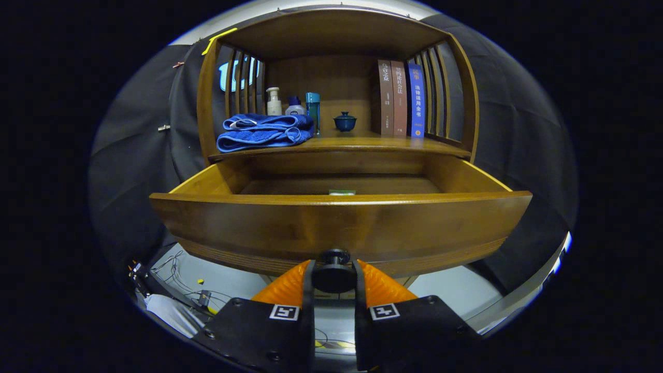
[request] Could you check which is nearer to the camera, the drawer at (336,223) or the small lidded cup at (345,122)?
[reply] drawer
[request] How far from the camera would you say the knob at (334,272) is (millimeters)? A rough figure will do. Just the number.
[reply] 114
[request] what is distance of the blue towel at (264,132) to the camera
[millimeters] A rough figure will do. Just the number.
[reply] 268
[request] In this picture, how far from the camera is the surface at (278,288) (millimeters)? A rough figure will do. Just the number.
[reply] 90
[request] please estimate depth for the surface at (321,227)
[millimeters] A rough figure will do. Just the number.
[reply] 136
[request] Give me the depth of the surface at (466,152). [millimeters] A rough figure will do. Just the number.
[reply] 252
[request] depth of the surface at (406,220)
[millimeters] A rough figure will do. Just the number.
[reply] 130
